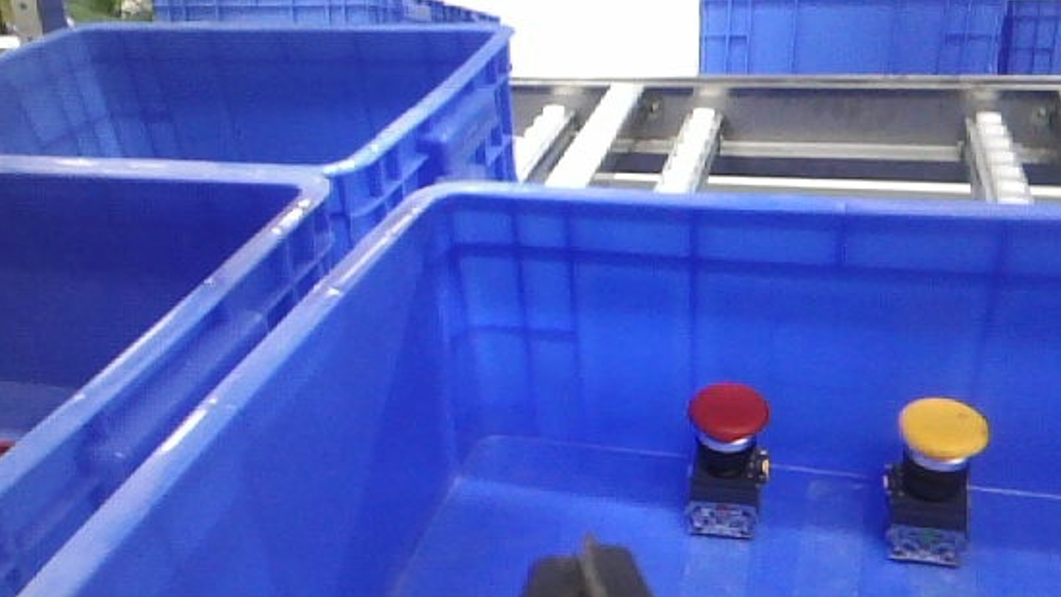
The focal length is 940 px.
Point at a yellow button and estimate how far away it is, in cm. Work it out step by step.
Position in the image: (940, 428)
Opposite edges: (900, 428), (986, 428)
Size in pixels = 986 - 900 = 86 px
Actual size ≈ 3.5 cm
Depth = focal length * actual size / size in pixels = 940 * 3.5 / 86 = 38.3 cm
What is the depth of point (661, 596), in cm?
42.6
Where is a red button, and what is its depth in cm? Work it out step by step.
Position in the image: (730, 413)
Opposite edges: (690, 413), (769, 413)
Size in pixels = 769 - 690 = 79 px
Actual size ≈ 3.5 cm
Depth = focal length * actual size / size in pixels = 940 * 3.5 / 79 = 41.6 cm
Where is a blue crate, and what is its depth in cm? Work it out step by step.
Position in the image: (875, 24)
Opposite edges: (701, 25), (1001, 22)
Size in pixels = sqrt((1001 - 701)^2 + (25 - 22)^2) = 300 px
Actual size ≈ 30.7 cm
Depth = focal length * actual size / size in pixels = 940 * 30.7 / 300 = 96.2 cm
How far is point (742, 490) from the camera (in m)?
0.435
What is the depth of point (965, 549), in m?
0.430
